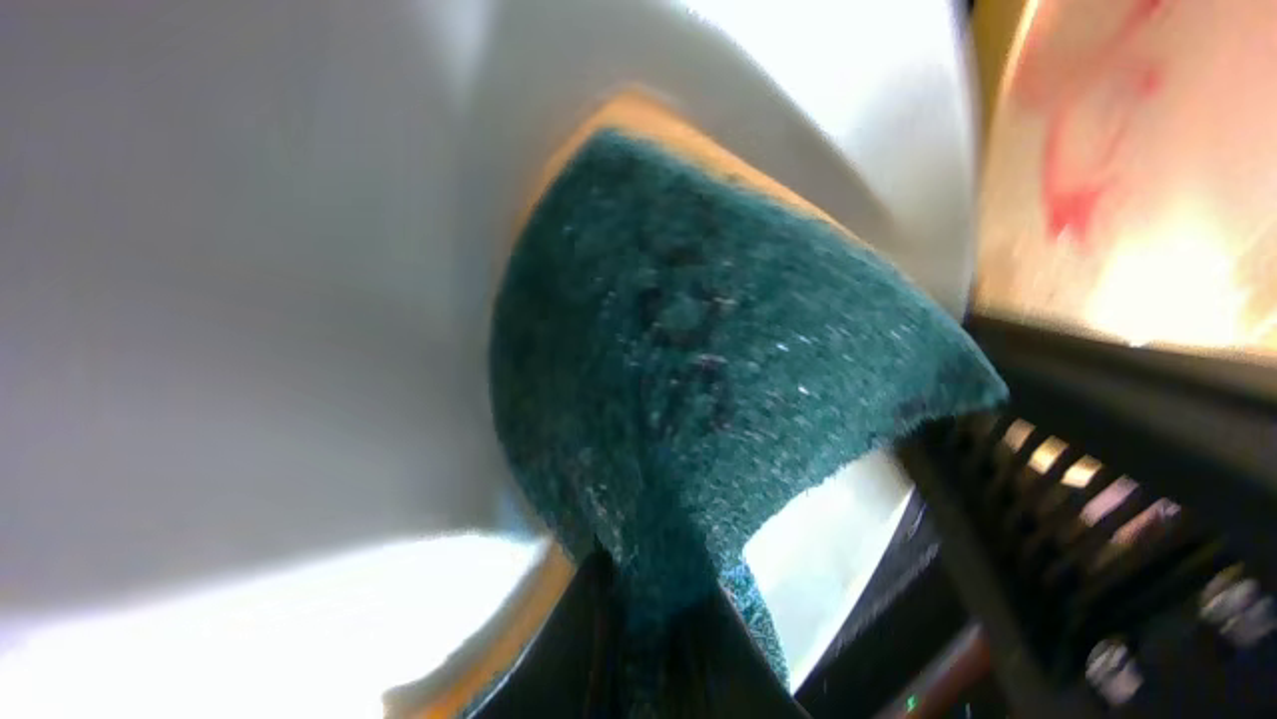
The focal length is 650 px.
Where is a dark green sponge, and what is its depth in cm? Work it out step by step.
Pixel: (725, 352)
Endpoints: (513, 467), (842, 236)
Size in pixels = √((842 - 513)² + (467 - 236)²) = 402 px
Physical size ≈ 6.4 cm
Depth = focal length · physical size / size in pixels = 650 · 6.4 / 402 = 10.3 cm
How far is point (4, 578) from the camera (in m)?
0.06
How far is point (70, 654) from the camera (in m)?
0.07
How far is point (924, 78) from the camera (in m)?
0.10
